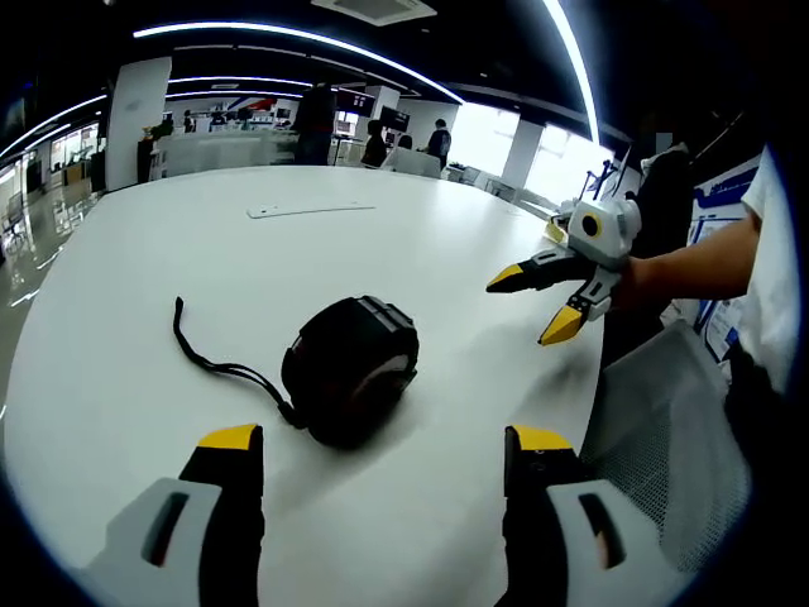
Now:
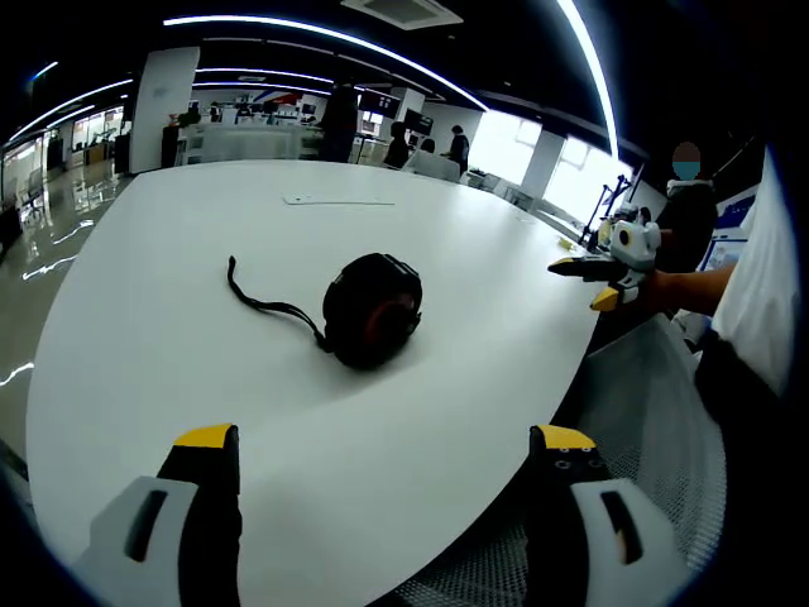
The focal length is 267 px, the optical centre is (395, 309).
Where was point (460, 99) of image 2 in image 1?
[436, 93]
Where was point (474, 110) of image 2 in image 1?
[450, 104]
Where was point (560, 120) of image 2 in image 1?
[538, 109]
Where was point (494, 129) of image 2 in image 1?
[472, 122]
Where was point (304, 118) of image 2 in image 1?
[278, 122]
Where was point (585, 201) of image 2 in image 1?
[569, 188]
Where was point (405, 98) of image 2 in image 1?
[379, 95]
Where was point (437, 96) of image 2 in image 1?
[413, 92]
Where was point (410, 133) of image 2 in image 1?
[386, 130]
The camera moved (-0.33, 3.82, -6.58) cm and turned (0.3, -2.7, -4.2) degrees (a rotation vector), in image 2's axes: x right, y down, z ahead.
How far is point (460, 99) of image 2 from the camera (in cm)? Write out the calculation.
Same point in image 1: (436, 93)
Lens distortion: too large to triangulate
Depth: about 492.9 cm
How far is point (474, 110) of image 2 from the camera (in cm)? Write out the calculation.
Same point in image 1: (450, 104)
Lens distortion: too large to triangulate
Depth: about 509.3 cm
